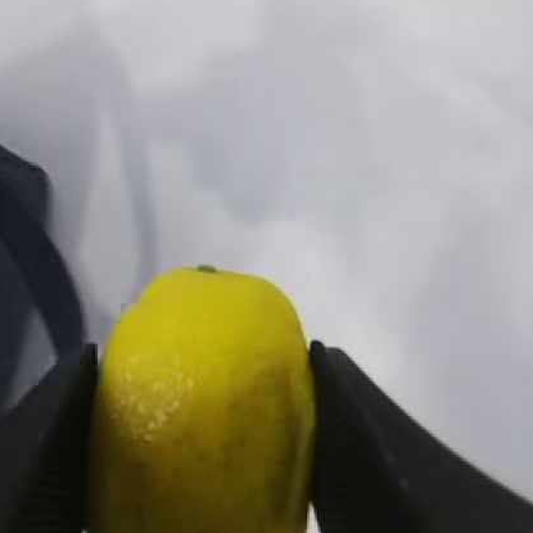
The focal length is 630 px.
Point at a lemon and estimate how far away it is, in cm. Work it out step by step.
Position in the image: (204, 423)
Endpoints: (93, 428), (314, 428)
Size in pixels = 314 - 93 = 221 px
Real size: about 3.7 cm
Depth = focal length * real size / size in pixels = 630 * 3.7 / 221 = 10.5 cm
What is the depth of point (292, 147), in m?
0.339
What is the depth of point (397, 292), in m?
0.316
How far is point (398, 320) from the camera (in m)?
0.312
